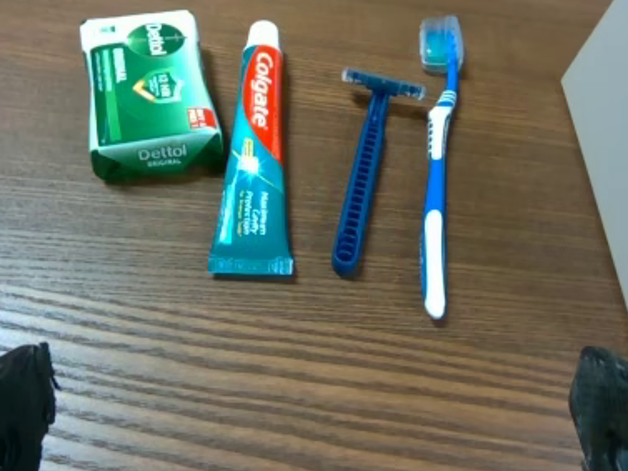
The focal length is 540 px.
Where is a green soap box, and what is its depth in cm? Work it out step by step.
Position in the image: (154, 120)
Edge pixels: (90, 102), (205, 87)
Apparent size = sqrt((205 - 90)^2 + (102 - 87)^2) = 116 px
Physical size: about 5.1 cm
Depth = focal length * physical size / apparent size = 540 * 5.1 / 116 = 23.7 cm
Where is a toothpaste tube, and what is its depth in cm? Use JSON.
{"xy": [250, 248], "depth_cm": 22.5}
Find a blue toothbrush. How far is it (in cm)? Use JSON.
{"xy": [438, 32], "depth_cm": 32.1}
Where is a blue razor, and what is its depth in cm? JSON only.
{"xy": [387, 87], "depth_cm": 28.4}
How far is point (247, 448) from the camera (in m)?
0.188
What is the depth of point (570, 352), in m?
0.223
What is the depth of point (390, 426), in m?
0.198
